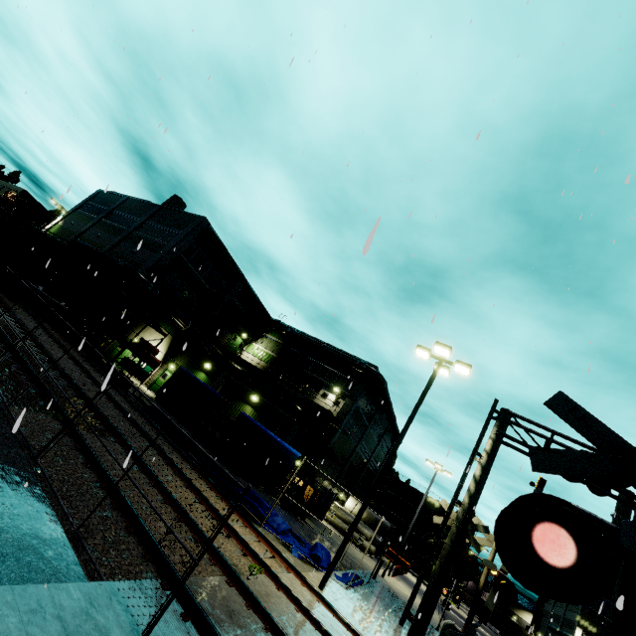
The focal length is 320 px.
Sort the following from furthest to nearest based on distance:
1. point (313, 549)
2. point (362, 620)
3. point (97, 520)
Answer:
point (313, 549) → point (362, 620) → point (97, 520)

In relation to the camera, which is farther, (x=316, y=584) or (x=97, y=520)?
(x=316, y=584)

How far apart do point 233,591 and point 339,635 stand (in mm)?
3910

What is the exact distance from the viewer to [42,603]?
349cm

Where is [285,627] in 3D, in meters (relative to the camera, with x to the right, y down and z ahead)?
(-0.68, 6.55, 6.73)

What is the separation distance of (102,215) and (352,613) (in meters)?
43.7

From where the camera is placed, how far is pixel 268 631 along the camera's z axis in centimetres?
610

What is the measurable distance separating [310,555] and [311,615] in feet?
23.4

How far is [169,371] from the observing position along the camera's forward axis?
30766mm

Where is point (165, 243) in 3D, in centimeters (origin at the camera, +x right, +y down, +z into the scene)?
(-1420, -689, 2961)

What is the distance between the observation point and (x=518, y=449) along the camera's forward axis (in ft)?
39.4

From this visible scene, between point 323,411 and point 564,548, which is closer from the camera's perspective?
point 564,548

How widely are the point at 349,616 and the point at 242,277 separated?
3106cm

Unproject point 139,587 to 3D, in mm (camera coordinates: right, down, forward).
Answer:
(-2439, 3689, 4348)

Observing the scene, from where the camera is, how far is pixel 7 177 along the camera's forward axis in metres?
74.8

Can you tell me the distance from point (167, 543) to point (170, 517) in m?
1.25

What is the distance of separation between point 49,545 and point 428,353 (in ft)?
43.5

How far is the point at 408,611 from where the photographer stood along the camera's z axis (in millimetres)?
9680

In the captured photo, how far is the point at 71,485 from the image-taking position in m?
6.06

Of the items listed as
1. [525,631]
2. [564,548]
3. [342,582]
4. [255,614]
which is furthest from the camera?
[525,631]

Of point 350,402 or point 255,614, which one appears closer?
point 255,614

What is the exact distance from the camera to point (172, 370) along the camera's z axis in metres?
30.8

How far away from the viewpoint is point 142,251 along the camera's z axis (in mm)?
29938
